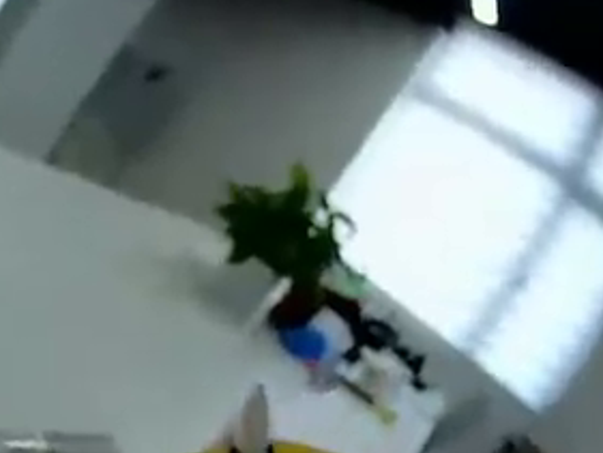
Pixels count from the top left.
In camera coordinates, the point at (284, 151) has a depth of two hundred sixty-five centimetres.
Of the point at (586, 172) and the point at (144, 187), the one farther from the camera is the point at (144, 187).
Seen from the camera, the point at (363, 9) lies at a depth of two hundred sixty-eight centimetres.
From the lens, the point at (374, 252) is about two hundred forty centimetres away.
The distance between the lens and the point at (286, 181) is two hundred sixty-one centimetres.
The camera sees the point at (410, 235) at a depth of two hundred thirty-six centimetres.
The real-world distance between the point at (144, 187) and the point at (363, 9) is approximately one hundred eighty-four centimetres.
